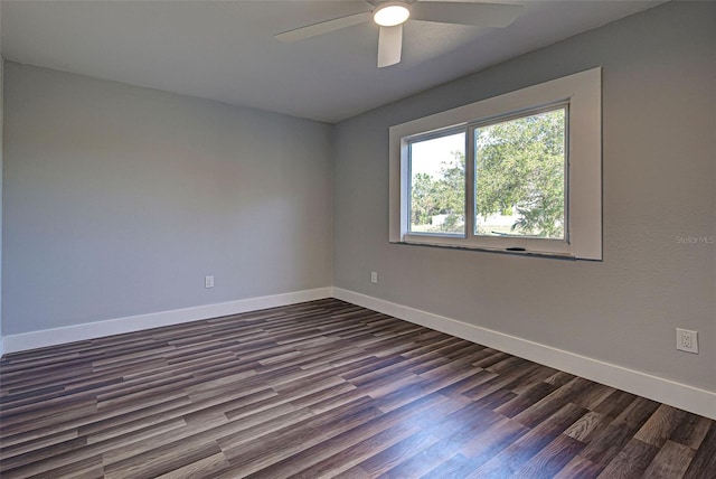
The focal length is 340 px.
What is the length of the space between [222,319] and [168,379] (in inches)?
52.0

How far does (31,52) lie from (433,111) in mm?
3203

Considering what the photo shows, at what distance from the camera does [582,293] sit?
2.31 metres

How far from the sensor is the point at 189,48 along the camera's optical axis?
2500mm

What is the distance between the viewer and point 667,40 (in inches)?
77.0

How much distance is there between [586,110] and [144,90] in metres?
3.67

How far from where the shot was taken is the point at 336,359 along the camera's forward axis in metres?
2.62

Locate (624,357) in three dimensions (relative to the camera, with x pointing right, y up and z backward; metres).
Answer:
(1.66, -0.73, -2.14)

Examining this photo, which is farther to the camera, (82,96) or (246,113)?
(246,113)

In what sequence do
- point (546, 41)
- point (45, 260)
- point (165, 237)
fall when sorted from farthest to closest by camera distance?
point (165, 237), point (45, 260), point (546, 41)

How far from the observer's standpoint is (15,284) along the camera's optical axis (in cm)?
273

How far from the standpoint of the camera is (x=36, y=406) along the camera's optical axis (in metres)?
1.97

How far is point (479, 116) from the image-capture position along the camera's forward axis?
286 centimetres

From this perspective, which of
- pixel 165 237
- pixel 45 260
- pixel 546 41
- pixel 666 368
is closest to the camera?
pixel 666 368

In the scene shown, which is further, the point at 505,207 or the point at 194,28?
the point at 505,207

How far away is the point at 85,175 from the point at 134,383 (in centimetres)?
190

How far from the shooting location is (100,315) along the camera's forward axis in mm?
3092

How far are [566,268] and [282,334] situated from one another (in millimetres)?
2377

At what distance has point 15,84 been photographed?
2.70m

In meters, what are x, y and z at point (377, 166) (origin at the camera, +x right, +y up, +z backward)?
(0.22, 0.83, -3.92)

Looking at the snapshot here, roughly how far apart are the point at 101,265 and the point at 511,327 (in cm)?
355

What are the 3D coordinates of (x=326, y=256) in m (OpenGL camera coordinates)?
(-0.42, -0.23, -4.57)

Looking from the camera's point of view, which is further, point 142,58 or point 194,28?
point 142,58
